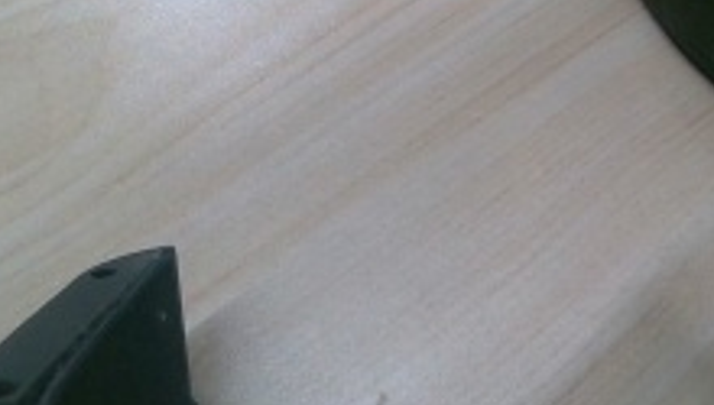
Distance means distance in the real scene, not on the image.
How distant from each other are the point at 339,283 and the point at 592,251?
0.043 meters

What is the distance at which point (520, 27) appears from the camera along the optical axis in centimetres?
14.4

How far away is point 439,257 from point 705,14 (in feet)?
0.237

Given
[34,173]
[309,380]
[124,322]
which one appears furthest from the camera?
[34,173]

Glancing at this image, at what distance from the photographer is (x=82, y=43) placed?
0.146m

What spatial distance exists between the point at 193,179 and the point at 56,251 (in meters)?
0.026

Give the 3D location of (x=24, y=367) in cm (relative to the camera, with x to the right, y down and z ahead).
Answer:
(-3.0, 1.5, 6.5)

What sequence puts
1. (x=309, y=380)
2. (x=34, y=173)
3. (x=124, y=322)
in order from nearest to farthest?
(x=124, y=322) < (x=309, y=380) < (x=34, y=173)

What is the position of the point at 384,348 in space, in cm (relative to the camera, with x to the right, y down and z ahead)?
(0.4, 2.3, 11.0)

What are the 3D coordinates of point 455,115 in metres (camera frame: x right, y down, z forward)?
(0.019, -0.016, 0.134)

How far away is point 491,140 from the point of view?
5.13 inches

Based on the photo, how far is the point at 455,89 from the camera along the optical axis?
0.448 feet

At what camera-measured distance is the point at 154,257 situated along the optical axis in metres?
0.087

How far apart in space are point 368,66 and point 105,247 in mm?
60

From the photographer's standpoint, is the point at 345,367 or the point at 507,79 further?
the point at 507,79

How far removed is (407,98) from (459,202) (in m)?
0.025

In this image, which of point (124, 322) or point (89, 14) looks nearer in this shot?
point (124, 322)

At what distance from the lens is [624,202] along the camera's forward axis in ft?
0.403

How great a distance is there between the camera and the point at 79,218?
0.408 feet

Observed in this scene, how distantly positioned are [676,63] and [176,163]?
9.9cm

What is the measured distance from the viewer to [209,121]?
0.135 meters

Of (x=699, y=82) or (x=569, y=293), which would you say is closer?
(x=569, y=293)

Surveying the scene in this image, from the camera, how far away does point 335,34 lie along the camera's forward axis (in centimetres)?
14.6
